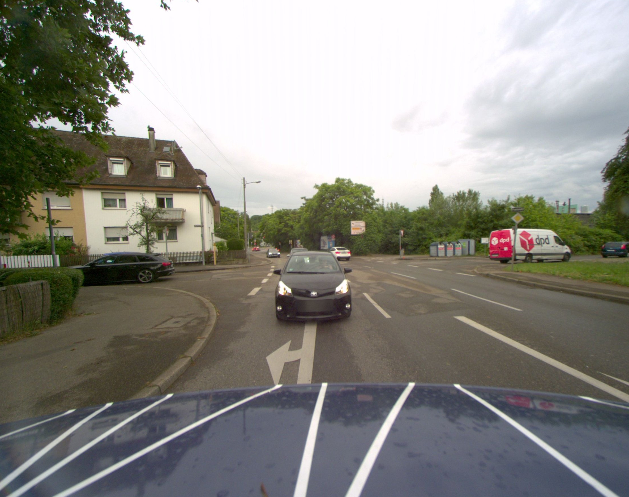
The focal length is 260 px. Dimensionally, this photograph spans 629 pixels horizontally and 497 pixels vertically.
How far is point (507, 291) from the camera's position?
29.5 feet

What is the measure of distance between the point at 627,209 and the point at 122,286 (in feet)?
78.5

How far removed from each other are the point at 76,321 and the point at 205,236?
1901 centimetres

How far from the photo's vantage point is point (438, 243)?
28.6 m

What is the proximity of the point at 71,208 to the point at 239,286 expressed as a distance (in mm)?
19315

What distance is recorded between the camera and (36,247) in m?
18.2

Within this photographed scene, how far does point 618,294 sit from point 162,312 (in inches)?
511

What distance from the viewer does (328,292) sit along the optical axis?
5.27 m

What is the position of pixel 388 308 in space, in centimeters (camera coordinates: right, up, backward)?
(201, -162, -682)

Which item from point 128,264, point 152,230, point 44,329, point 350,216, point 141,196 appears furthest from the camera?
point 350,216

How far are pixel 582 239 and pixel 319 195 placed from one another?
114 feet

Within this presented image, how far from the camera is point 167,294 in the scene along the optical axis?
9.60 m

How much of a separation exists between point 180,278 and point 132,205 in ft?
39.8

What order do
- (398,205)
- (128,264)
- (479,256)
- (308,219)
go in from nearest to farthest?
(128,264), (479,256), (308,219), (398,205)

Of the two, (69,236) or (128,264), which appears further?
(69,236)

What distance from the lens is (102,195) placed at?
22.1 m

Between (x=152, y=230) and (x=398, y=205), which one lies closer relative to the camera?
(x=152, y=230)

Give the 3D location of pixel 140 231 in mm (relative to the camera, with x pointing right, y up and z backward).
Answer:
(-12956, 1259, -19989)

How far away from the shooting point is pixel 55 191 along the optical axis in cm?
682

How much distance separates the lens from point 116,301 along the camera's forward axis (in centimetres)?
840

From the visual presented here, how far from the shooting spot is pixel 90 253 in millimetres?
21911

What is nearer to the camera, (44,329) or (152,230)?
(44,329)

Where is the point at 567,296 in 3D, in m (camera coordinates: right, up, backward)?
(8.12, -1.54, -7.84)
